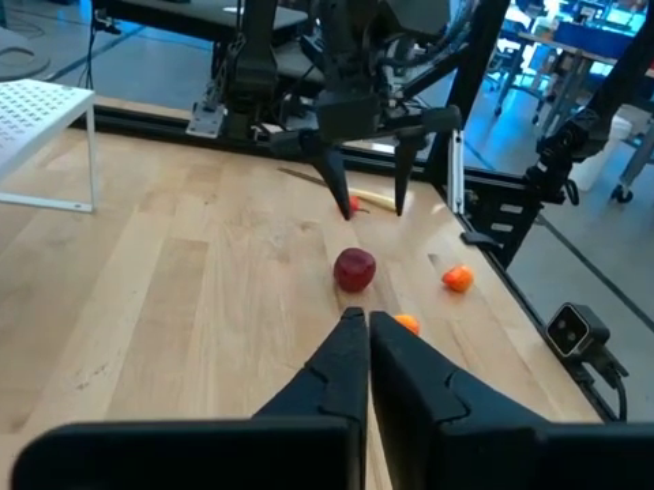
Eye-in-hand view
I'd like to know which is nearer the camera: the surface at (458,61) or the surface at (593,251). Answer in JSON. Answer: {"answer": "surface at (458,61)"}
What depth would a depth sensor at the camera report for the surface at (68,46)? [mm] Answer in JSON. Answer: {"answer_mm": 3859}
In this image, which is closer: the surface at (134,64) or the surface at (239,267)? Answer in JSON. Answer: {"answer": "surface at (239,267)"}
Depth reading at the surface at (228,34)? [mm] Answer in JSON. Answer: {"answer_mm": 1050}
